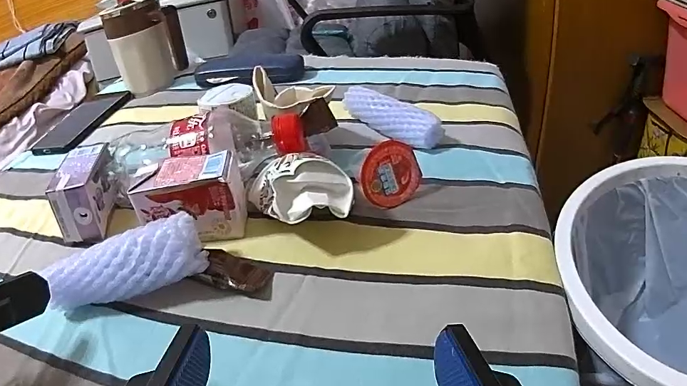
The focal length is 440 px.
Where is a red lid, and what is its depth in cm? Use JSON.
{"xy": [390, 183], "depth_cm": 30.1}
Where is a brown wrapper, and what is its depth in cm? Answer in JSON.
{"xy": [236, 271], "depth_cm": 26.6}
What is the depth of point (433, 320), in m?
0.226
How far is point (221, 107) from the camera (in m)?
0.351
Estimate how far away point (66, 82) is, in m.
0.979
